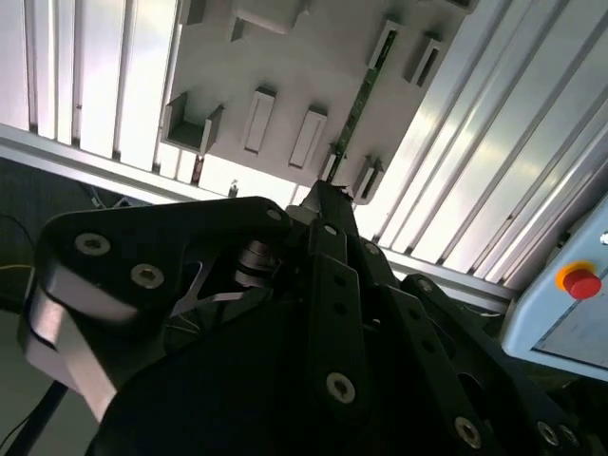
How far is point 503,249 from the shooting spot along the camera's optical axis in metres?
0.405

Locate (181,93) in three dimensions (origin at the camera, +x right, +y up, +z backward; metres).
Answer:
(-0.104, 0.115, -0.324)

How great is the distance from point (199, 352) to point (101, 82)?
13.57 inches

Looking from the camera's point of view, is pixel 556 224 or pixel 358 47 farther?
pixel 556 224

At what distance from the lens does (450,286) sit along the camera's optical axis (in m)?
0.437

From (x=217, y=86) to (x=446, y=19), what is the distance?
0.630 feet

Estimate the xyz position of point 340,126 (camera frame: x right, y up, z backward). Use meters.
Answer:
(0.034, 0.088, -0.335)

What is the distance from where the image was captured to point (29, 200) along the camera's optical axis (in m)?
1.364

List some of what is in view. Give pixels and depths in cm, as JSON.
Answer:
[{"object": "fixture plate", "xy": [285, 56], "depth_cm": 30.7}, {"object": "ram", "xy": [359, 105], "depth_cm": 31.4}, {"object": "red button", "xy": [579, 282], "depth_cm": 35.2}]

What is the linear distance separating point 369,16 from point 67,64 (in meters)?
0.260

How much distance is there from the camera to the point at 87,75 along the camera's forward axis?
12.93 inches

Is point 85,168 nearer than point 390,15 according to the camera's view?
No

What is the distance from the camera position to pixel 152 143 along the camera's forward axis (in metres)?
0.360

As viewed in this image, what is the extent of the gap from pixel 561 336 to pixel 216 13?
0.480 metres

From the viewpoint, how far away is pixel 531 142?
0.344 metres

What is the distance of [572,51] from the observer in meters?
0.304

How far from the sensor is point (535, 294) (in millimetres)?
387

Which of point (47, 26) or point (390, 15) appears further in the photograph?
point (47, 26)
